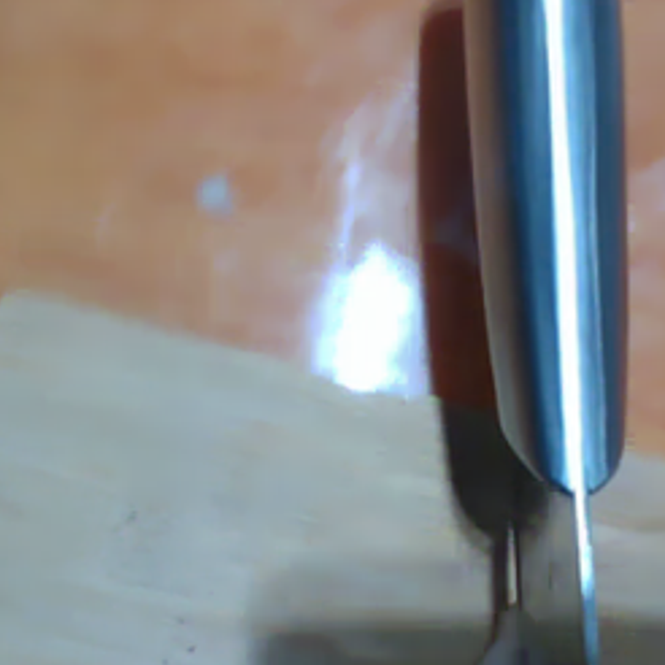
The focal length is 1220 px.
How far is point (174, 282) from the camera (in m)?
0.282
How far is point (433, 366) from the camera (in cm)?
28.1
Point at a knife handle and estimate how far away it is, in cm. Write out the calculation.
Location: (539, 25)
Edges: (480, 239), (623, 235)
Span in pixels = sqrt((623 - 480)^2 + (239 - 235)^2) = 143 px
True span ≈ 2.1 cm
Distance = focal length * true span / span in pixels = 1220 * 2.1 / 143 = 17.9 cm
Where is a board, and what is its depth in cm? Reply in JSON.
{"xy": [209, 560], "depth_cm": 26.5}
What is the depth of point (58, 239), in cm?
28.2
